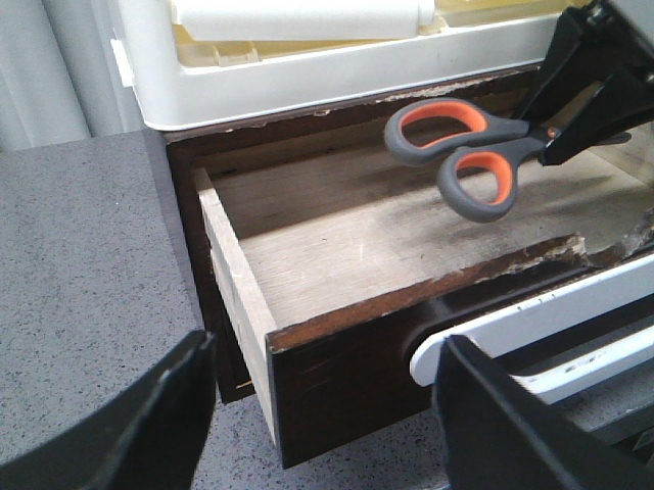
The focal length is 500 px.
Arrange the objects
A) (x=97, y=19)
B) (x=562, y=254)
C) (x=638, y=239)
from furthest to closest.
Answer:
(x=97, y=19), (x=638, y=239), (x=562, y=254)

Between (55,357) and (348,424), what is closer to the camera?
(348,424)

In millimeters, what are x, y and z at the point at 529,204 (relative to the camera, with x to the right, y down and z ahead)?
(137, -14, 342)

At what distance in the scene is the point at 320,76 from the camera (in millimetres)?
267

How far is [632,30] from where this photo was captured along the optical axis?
0.239m

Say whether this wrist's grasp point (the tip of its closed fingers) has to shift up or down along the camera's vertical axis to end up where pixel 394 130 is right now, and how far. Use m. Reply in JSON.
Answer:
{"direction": "up", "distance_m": 0.080}

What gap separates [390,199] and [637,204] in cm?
16.5

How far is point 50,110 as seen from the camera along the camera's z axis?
68.5cm

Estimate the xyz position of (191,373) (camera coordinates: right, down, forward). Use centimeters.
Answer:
(-2.5, 2.7, 9.3)

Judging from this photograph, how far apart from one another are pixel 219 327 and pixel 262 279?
0.057 metres

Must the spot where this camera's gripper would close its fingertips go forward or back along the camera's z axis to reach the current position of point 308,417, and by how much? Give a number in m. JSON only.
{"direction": "forward", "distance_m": 0.076}

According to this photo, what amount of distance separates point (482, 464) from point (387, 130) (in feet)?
0.619

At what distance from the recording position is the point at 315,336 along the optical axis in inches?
6.71

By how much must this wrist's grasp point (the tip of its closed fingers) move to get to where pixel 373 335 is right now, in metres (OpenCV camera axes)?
(0.017, 0.007, 0.065)

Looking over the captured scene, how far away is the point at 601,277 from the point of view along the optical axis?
8.48 inches

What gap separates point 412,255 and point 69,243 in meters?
0.385

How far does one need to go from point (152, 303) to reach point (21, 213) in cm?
23.7

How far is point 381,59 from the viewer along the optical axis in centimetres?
27.7

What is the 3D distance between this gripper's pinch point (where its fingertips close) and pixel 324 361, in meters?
0.064

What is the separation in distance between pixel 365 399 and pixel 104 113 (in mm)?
661

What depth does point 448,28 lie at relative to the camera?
0.290 m

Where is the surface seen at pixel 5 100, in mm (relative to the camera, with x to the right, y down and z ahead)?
(-418, -161, 660)

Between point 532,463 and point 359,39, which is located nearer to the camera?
point 532,463

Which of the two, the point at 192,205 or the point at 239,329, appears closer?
the point at 239,329

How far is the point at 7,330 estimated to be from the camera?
1.400ft

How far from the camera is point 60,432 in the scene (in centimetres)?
35.0

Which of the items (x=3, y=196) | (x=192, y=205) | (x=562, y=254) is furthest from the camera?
(x=3, y=196)
